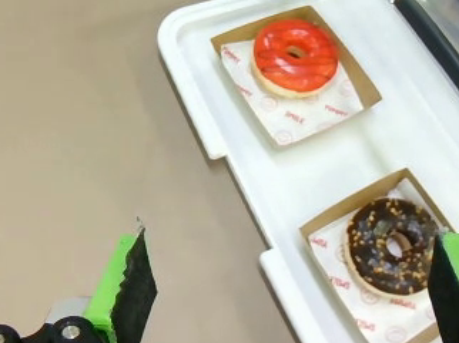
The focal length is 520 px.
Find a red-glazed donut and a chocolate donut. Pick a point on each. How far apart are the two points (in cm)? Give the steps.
Red-glazed donut: at (297, 59), depth ≈ 52.6 cm
Chocolate donut: at (388, 219), depth ≈ 44.7 cm
Difference across the image ≈ 16.9 cm
Depth difference = 52.6 - 44.7 = 7.9 cm
Distance = sqrt(difference across the image^2 + depth difference^2) = sqrt(16.9^2 + 7.9^2) = 18.7 cm
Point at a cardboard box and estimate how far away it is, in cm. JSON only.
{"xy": [367, 91], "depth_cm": 53.3}
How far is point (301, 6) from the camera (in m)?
0.571
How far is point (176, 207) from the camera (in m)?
0.459
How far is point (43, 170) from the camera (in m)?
0.454
